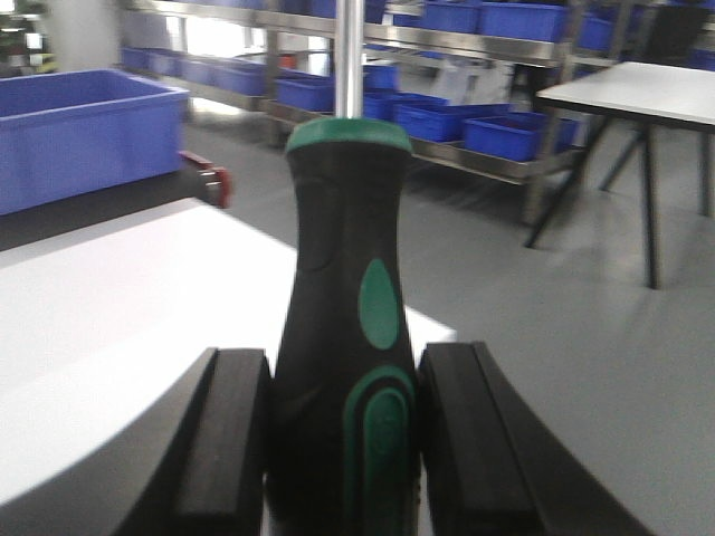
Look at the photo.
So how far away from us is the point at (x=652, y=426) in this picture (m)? 1.59 meters.
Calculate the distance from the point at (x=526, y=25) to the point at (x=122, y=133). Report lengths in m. 1.90 meters.
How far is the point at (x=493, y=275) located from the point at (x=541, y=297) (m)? 0.23 meters.
